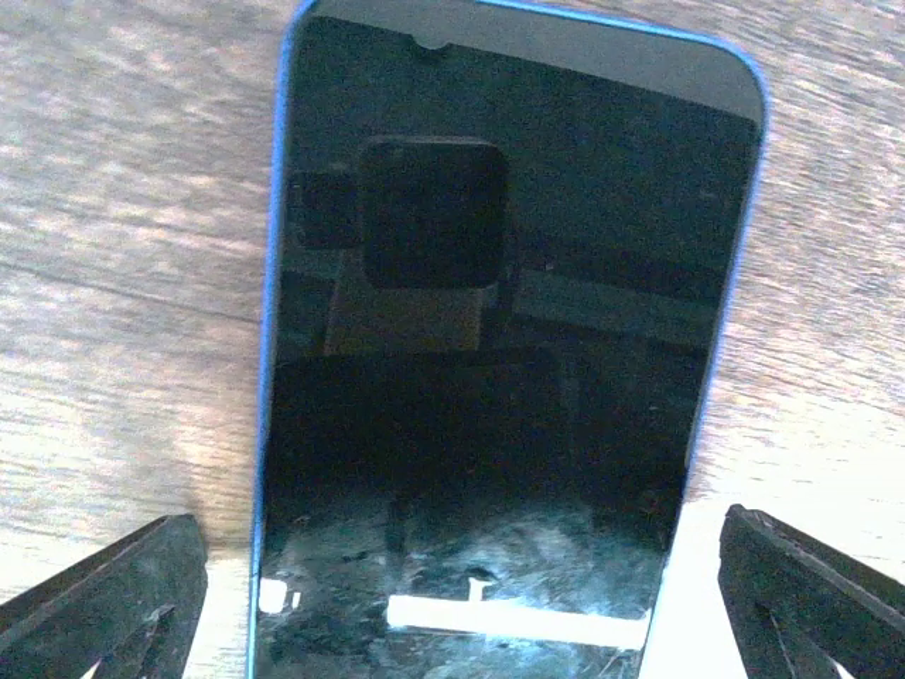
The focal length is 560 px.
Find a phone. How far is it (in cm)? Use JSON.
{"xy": [514, 184], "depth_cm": 8.5}
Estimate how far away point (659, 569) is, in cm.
10.3
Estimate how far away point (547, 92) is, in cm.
8.0
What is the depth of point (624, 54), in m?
0.081
